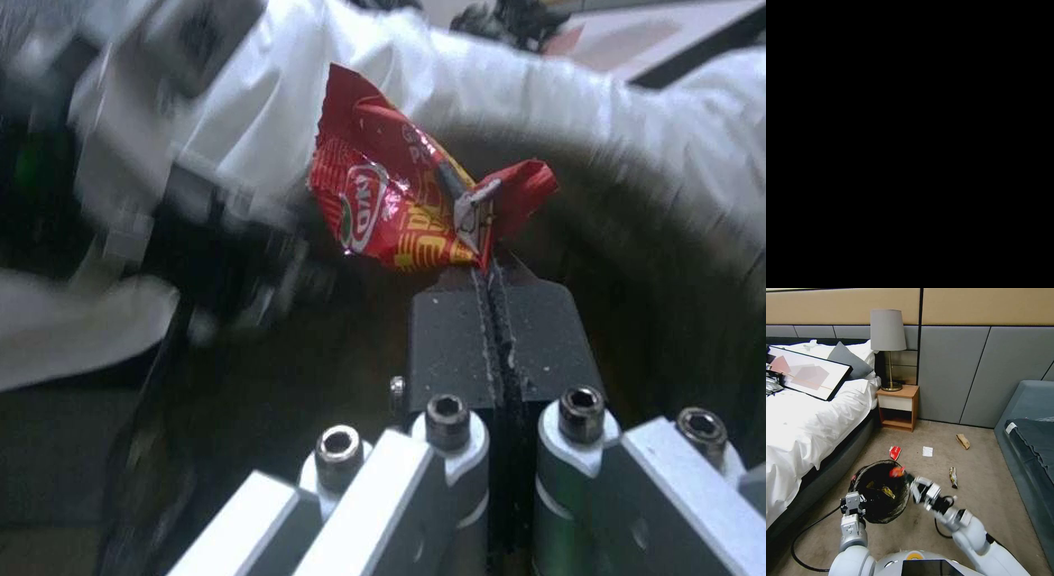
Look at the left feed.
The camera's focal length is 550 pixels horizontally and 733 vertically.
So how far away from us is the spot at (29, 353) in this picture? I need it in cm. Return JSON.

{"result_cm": 54.2}

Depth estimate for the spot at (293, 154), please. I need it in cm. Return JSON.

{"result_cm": 51.2}

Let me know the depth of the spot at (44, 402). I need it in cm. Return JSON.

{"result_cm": 73.0}

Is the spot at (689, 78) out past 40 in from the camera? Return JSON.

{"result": false}

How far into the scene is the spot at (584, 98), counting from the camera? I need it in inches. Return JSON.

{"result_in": 24.3}

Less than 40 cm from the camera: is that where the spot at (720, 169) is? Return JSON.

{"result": false}

